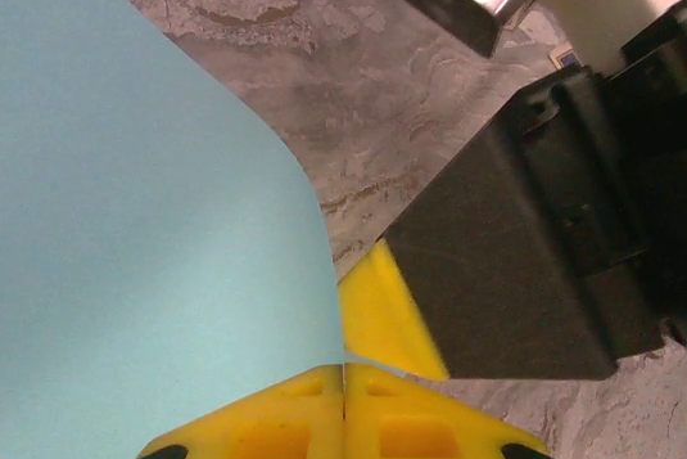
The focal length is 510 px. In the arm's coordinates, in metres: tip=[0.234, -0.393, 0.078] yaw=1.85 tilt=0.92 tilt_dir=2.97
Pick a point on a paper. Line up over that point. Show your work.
Paper: at (85, 217)
Where the gripper would land: (236, 390)
Gap right in the picture ≈ -0.046 m
Gap up in the picture ≈ 0.044 m
Picture right, in the arm's axes = (cos(yaw), sin(yaw)) = (cos(1.85), sin(1.85)) = (-0.276, 0.961)
Picture up, in the arm's axes = (-sin(yaw), cos(yaw)) = (-0.961, -0.276)
Move = gap right · picture right + gap up · picture up = -0.046 · (-0.276, 0.961) + 0.044 · (-0.961, -0.276) = (-0.030, -0.056) m
Goal = tip + move = (0.234, -0.393) + (-0.030, -0.056) = (0.204, -0.449) m
Distance to move = √((-0.030)² + (-0.056)²) = 0.064 m
Lined up already (within 0.02 m)? 0.064 ≥ 0.02, so no
